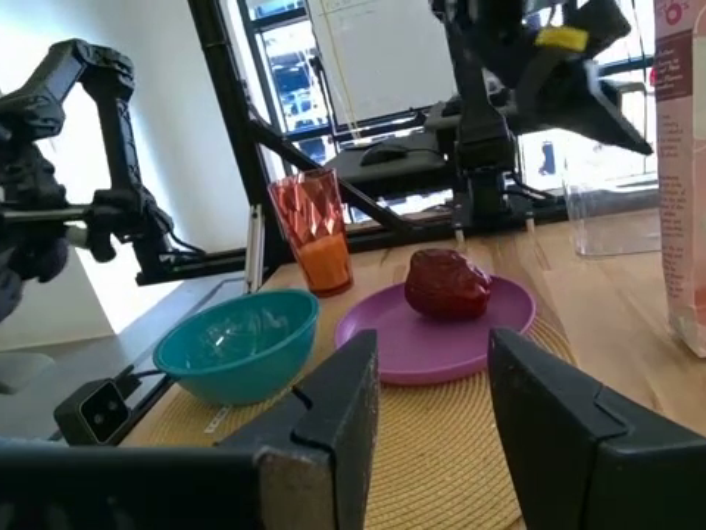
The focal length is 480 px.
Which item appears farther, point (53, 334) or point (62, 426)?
point (53, 334)

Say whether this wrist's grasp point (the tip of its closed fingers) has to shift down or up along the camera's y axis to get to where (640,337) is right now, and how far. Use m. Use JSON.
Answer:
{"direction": "down", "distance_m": 0.044}

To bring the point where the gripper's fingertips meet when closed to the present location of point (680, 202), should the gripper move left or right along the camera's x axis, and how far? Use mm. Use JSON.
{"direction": "right", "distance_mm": 215}

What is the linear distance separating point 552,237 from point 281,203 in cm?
37.6

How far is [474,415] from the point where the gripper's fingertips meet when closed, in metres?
0.273

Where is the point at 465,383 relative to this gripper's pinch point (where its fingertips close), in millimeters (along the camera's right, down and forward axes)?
(74, 79, 281)

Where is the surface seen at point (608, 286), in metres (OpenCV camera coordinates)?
(0.276, 0.023, 0.495)

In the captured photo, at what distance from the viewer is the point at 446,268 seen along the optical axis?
1.508 feet

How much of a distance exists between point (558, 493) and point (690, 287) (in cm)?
35.4

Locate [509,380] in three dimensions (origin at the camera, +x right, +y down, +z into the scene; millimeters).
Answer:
(30, 22, 89)

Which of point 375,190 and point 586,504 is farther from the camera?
point 375,190

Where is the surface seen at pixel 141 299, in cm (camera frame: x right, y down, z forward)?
(-133.0, 21.9, 313.8)

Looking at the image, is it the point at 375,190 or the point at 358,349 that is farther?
the point at 375,190

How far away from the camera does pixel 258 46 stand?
3527 millimetres

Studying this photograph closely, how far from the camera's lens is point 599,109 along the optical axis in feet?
1.236

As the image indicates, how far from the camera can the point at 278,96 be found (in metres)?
3.613

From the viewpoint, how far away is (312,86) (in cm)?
349.8

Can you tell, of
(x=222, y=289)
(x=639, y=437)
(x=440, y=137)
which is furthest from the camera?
(x=440, y=137)

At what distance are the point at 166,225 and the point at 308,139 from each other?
288.9 centimetres

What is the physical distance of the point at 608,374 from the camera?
0.365 m

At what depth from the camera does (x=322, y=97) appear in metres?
3.500

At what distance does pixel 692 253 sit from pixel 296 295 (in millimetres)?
351

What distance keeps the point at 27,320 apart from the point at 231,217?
1.327 meters

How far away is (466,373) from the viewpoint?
0.387 metres

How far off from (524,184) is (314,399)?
0.747m

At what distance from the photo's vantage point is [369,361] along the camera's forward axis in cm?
8.8

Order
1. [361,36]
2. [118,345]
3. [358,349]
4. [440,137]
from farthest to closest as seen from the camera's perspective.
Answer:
1. [361,36]
2. [118,345]
3. [440,137]
4. [358,349]
